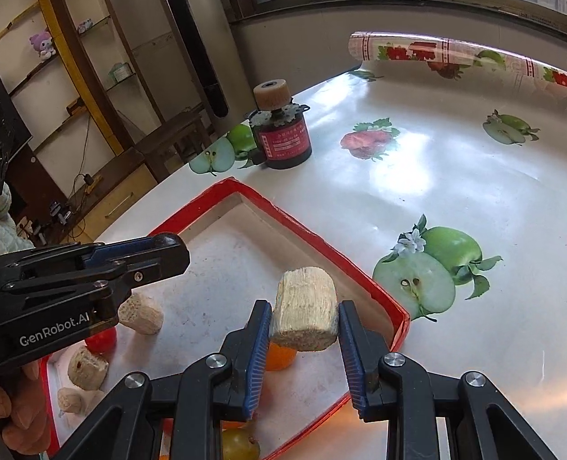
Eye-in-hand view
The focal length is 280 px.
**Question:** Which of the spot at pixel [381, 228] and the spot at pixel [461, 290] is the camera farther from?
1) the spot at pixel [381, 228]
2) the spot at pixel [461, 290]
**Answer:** 1

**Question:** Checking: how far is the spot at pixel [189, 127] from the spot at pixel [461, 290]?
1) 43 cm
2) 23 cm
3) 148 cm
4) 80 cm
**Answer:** 3

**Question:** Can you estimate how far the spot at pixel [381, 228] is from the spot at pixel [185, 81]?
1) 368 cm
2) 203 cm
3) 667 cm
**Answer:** 2

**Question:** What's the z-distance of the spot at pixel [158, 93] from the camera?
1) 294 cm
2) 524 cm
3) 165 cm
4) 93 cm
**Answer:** 3

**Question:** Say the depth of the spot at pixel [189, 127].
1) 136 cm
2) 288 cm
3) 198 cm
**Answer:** 1

